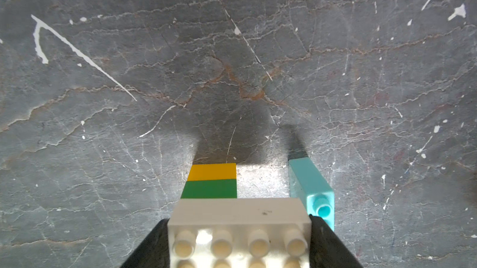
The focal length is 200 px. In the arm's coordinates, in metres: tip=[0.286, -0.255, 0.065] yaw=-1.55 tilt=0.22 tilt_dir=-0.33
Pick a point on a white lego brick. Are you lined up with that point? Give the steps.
White lego brick: pixel (214, 227)
Spot straight below the gripper: (240, 232)
Gap right in the image ≈ -0.012 m
Gap up in the image ≈ 0.009 m
Image right, in the arm's axes = (cos(yaw), sin(yaw)) = (cos(-1.55), sin(-1.55)) = (0.021, -1.000)
Image up, in the arm's axes = (-sin(yaw), cos(yaw)) = (1.000, 0.021)
Move = gap right × image right + gap up × image up = -0.012 × (0.021, -1.000) + 0.009 × (1.000, 0.021) = (0.009, 0.012) m
Goal = tip + move = (0.286, -0.255) + (0.009, 0.012) = (0.295, -0.243) m
Distance to move = √(0.009² + 0.012²) = 0.015 m
Lined up (within 0.02 m)? 0.015 < 0.02, so yes
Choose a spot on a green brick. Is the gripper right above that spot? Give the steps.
Green brick: pixel (208, 189)
Spot straight below the gripper: (240, 232)
Gap right in the image ≈ -0.017 m
Gap up in the image ≈ 0.005 m
Image right, in the arm's axes = (cos(yaw), sin(yaw)) = (cos(-1.55), sin(-1.55)) = (0.021, -1.000)
Image up, in the arm's axes = (-sin(yaw), cos(yaw)) = (1.000, 0.021)
Move = gap right × image right + gap up × image up = -0.017 × (0.021, -1.000) + 0.005 × (1.000, 0.021) = (0.005, 0.017) m
Goal = tip + move = (0.286, -0.255) + (0.005, 0.017) = (0.291, -0.238) m
Distance to move = √(0.005² + 0.017²) = 0.018 m
Lined up (within 0.02 m)? 0.018 < 0.02, so yes
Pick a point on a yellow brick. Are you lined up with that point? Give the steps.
Yellow brick: pixel (208, 172)
Spot straight below the gripper: (240, 232)
Gap right in the image ≈ -0.018 m
Gap up in the image ≈ 0.007 m
Image right, in the arm's axes = (cos(yaw), sin(yaw)) = (cos(-1.55), sin(-1.55)) = (0.021, -1.000)
Image up, in the arm's axes = (-sin(yaw), cos(yaw)) = (1.000, 0.021)
Move = gap right × image right + gap up × image up = -0.018 × (0.021, -1.000) + 0.007 × (1.000, 0.021) = (0.007, 0.018) m
Goal = tip + move = (0.286, -0.255) + (0.007, 0.018) = (0.293, -0.237) m
Distance to move = √(0.007² + 0.018²) = 0.019 m
Lined up (within 0.02 m)? 0.019 < 0.02, so yes
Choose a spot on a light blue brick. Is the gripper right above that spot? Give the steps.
Light blue brick: pixel (309, 185)
Spot straight below the gripper: (240, 232)
Gap right in the image ≈ 0.042 m
Gap up in the image ≈ 0.008 m
Image right, in the arm's axes = (cos(yaw), sin(yaw)) = (cos(-1.55), sin(-1.55)) = (0.021, -1.000)
Image up, in the arm's axes = (-sin(yaw), cos(yaw)) = (1.000, 0.021)
Move = gap right × image right + gap up × image up = 0.042 × (0.021, -1.000) + 0.008 × (1.000, 0.021) = (0.009, -0.042) m
Goal = tip + move = (0.286, -0.255) + (0.009, -0.042) = (0.295, -0.297) m
Distance to move = √(0.009² + (-0.042)²) = 0.043 m
Lined up (within 0.02 m)? 0.043 ≥ 0.02, so no
